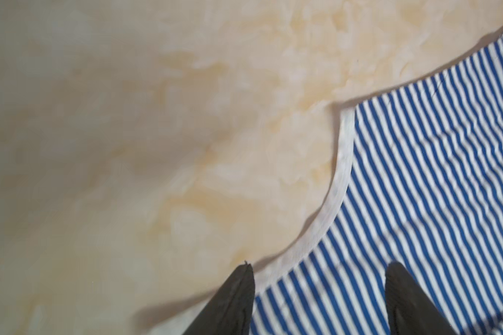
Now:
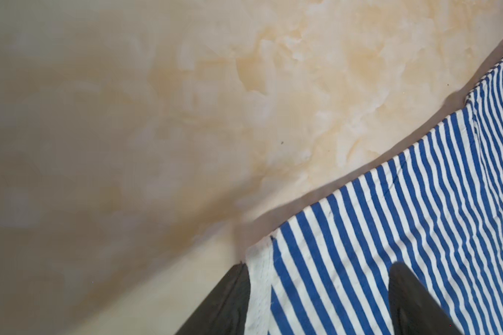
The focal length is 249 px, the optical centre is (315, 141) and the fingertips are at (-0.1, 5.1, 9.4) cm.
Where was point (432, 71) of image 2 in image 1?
[467, 18]
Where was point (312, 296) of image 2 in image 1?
[378, 154]
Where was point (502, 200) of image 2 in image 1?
out of view
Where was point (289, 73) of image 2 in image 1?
[361, 21]
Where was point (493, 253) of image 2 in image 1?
out of view
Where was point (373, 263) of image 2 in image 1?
[421, 143]
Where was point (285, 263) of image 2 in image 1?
[361, 129]
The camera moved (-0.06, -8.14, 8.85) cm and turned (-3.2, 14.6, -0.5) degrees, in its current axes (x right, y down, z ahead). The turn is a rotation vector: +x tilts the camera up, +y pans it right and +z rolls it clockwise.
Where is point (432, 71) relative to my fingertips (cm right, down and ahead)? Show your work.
Same point in image 1: (467, 18)
Lens distortion: small, but non-square pixels can throw off triangulation
Depth by eye ≈ 18.8 cm
Right of the camera ≈ 8.8 cm
Down from the camera ≈ -4.9 cm
From the fingertips = (right, down, depth) - fingertips = (8.8, -4.9, 18.8) - (-0.1, 5.1, 9.4) = (8.9, -10.0, 9.4) cm
Between the fingers? no
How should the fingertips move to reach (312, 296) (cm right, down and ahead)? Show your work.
Same point in image 1: (378, 154)
Lens distortion: small
Without the rotation = (378, 154) rotated by (3.2, -14.6, 0.5) degrees = (313, 140)
Disparity in y = 140 - 296 = -156 px
Pixels from centre = 140 - 141 = -1 px
Depth = (focal length · move down - pixels from centre · move ahead) / disparity = (249 · (-8.14) - (-1) · 8.85) / (-156) = (-2026.86 - (-8.85)) / (-156) = -2018.01 / (-156) = 12.9 cm
Right of the camera ≈ -0.2 cm
Down from the camera ≈ 7.5 cm
From the fingertips = (right, down, depth) - fingertips = (-0.2, 7.5, 12.9) - (-0.1, 5.1, 9.4) = (-0.1, 2.4, 3.5) cm
Between the fingers? no
